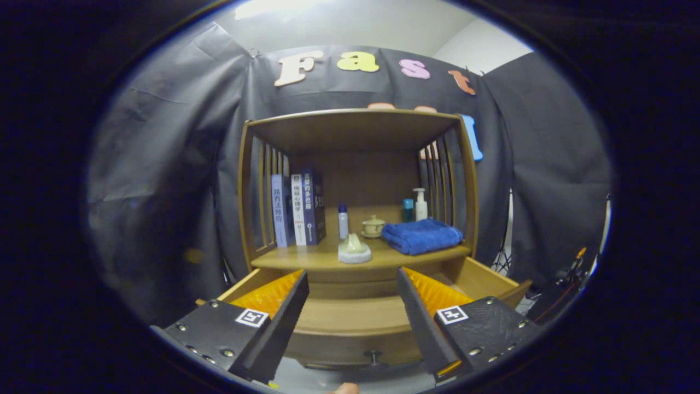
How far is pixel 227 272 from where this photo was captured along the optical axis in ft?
1.947

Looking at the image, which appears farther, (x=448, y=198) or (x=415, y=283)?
(x=448, y=198)

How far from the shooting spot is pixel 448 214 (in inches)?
19.85

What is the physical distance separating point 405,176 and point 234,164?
71.3 cm

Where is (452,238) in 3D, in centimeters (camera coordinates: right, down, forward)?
(24.1, 9.5, 38.4)

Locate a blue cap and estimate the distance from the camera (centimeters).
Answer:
[343, 209], 60.1 centimeters

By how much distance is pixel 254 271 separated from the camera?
0.330m

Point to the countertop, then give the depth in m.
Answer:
[328,257], 0.412 m

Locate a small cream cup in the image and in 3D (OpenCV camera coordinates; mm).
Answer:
(373, 225), at (65, 80, 581)

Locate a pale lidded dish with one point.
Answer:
[354,249]

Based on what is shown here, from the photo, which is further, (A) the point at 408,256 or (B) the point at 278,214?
(B) the point at 278,214

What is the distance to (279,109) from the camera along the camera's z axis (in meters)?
0.700

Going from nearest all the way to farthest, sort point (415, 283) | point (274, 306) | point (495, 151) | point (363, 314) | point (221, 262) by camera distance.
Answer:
1. point (274, 306)
2. point (415, 283)
3. point (363, 314)
4. point (221, 262)
5. point (495, 151)

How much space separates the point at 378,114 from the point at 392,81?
0.659 meters

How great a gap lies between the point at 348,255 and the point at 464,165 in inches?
14.69

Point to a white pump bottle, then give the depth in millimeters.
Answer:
(420, 204), 616 millimeters

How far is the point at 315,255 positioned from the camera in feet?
1.395

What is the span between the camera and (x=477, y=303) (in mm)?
65

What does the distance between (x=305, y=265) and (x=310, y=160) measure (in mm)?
488

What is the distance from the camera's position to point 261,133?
1.370 ft

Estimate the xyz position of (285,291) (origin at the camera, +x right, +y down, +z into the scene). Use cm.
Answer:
(-4.7, 6.9, 10.3)

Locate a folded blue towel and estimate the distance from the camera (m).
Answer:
(421, 236), 0.386 m

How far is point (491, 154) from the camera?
764 millimetres
